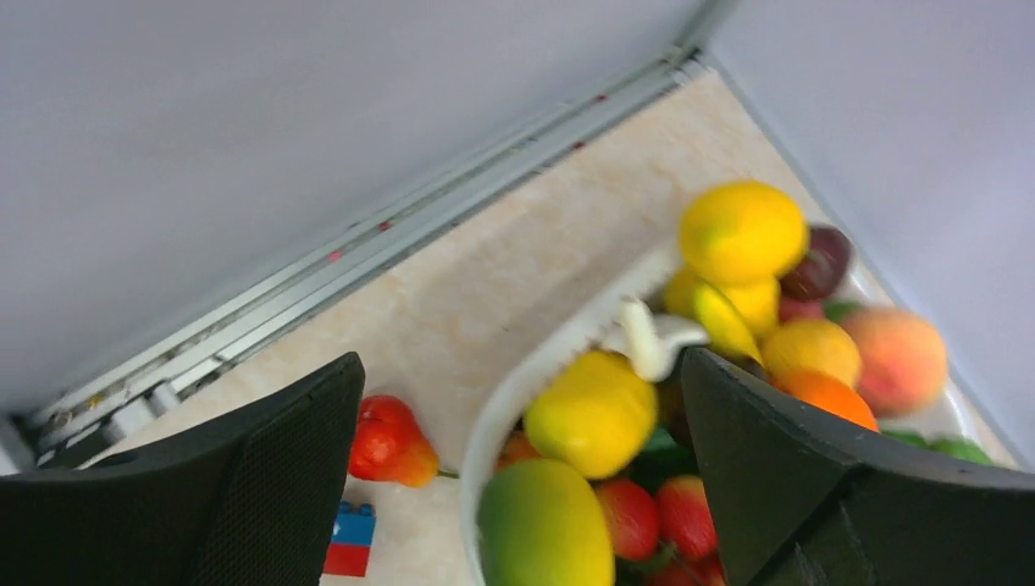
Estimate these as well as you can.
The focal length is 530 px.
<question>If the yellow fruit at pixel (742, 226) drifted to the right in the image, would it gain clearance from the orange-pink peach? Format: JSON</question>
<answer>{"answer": "no"}</answer>
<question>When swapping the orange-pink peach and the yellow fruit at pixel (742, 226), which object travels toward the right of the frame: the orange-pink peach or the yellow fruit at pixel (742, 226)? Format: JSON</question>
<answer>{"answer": "the yellow fruit"}</answer>
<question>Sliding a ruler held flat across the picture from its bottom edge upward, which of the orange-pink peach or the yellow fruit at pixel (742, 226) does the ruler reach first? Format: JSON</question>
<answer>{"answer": "the orange-pink peach"}</answer>
